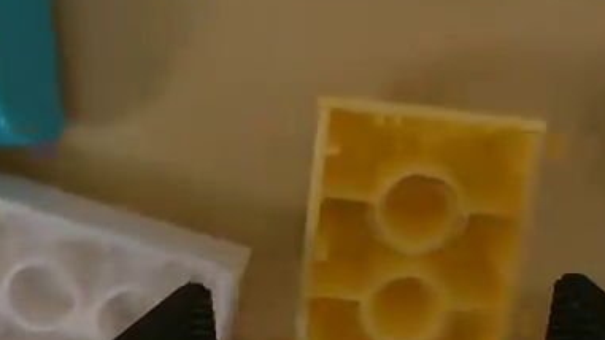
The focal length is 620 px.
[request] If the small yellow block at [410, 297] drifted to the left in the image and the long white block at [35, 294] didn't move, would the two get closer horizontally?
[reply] Yes
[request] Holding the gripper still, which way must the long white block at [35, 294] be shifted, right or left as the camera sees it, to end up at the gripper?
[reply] Right
